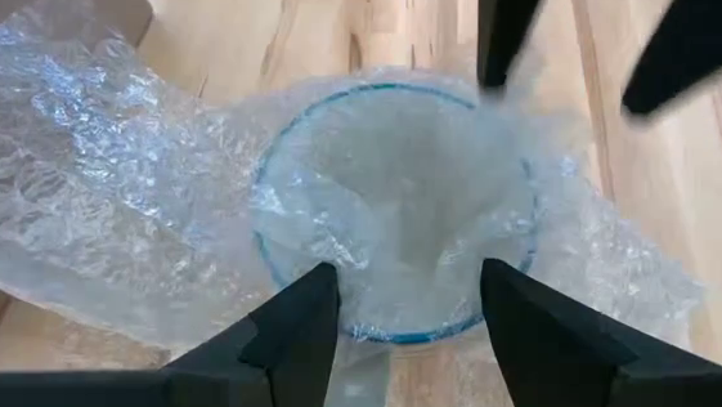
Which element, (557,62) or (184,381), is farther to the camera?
(557,62)

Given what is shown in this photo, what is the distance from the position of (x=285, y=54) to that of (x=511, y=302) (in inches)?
9.72

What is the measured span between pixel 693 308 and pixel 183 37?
1.144ft

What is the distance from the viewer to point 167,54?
0.29 m

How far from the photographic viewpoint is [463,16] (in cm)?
29.7

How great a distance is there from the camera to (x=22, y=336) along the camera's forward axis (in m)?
0.21

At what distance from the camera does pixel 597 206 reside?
22.6 centimetres

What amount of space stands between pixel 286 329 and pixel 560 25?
1.016 ft

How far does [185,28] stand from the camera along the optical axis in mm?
296

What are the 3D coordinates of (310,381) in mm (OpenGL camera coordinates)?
(-9, -33, -76)

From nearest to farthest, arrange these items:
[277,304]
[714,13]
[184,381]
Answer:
[184,381] < [277,304] < [714,13]

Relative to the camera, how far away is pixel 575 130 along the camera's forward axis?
0.25 metres

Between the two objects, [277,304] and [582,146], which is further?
[582,146]

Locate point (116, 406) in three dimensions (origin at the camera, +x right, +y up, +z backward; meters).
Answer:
(-0.020, -0.017, -0.035)

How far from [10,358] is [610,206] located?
31.8 cm

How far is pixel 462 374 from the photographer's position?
195 millimetres

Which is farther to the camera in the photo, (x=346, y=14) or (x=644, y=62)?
(x=346, y=14)

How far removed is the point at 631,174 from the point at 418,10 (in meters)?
0.18

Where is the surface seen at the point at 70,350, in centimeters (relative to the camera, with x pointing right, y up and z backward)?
(-14.1, -7.2, -20.5)

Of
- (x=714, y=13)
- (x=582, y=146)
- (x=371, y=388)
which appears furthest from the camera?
(x=582, y=146)

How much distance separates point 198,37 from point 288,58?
6.7 centimetres

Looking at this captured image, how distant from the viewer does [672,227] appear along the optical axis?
22.4cm

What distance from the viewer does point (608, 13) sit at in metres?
0.30
